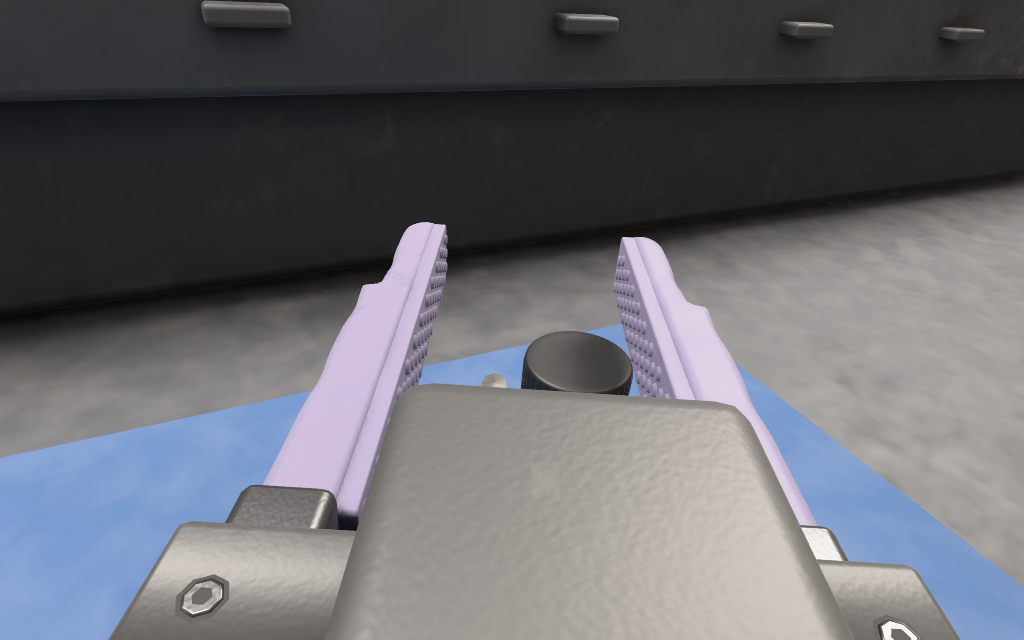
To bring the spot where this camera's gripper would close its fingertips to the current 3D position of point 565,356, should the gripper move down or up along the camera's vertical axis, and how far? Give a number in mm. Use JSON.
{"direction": "down", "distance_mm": 28}

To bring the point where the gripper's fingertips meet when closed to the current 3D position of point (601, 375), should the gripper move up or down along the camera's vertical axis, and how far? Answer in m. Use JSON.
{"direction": "down", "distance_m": 0.033}

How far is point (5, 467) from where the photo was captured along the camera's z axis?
371mm

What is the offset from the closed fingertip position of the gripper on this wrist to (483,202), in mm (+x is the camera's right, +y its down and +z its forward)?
(-39, -118, 510)

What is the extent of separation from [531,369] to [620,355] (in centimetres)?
2.7

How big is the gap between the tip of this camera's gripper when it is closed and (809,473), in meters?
0.344

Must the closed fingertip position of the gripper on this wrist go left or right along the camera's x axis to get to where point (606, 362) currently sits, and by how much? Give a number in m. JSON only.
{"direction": "right", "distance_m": 0.020}

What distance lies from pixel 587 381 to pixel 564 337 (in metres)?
0.021

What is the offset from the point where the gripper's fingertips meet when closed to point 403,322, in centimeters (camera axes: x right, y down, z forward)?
(-2.8, 1.9, -4.9)

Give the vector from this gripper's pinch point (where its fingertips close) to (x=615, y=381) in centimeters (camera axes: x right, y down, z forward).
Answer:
(2.1, 3.4, -1.6)

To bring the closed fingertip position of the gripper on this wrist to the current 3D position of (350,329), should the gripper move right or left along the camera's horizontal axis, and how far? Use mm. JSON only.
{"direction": "left", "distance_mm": 37}

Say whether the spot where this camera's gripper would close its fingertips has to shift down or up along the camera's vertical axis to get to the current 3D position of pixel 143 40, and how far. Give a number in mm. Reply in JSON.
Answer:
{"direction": "up", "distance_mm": 188}

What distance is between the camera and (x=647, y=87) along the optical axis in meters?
0.694

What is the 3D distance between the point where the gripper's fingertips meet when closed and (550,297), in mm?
470

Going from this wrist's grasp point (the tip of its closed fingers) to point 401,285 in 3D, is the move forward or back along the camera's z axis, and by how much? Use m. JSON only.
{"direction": "back", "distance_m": 0.038}

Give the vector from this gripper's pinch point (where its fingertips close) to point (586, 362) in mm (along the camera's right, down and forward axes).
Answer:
(15, 30, -9)

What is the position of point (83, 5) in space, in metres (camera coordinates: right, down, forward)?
(-0.298, -0.219, 0.406)

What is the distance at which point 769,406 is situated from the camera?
1.555 feet

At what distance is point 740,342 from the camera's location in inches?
22.97
